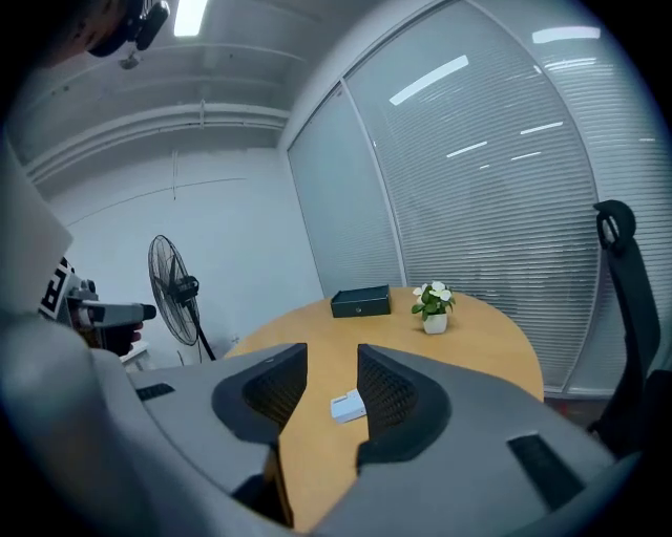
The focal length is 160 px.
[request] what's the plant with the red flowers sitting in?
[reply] The flowers are white; it's in a white pot.
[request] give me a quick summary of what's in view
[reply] A gripper's two dark jaws reach over a wooden-topped table holding a small white item, a dark box and a potted plant, with a standing fan and glass panels with blinds behind.
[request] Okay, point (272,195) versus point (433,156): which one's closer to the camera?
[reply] point (433,156)
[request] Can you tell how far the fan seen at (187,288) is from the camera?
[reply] 86.9 cm
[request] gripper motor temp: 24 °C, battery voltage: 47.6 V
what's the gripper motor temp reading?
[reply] The gripper motor is at 24 °C.
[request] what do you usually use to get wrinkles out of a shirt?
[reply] An iron
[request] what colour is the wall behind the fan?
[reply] White
